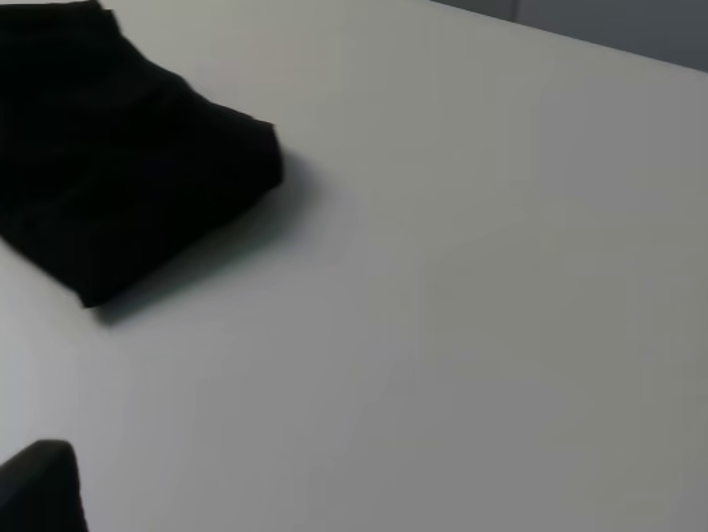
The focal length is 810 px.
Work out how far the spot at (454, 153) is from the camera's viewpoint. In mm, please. About 569 mm.
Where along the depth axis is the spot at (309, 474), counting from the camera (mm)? About 408 mm.
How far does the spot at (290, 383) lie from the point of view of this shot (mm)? About 444 mm.
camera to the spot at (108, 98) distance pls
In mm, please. About 528 mm.
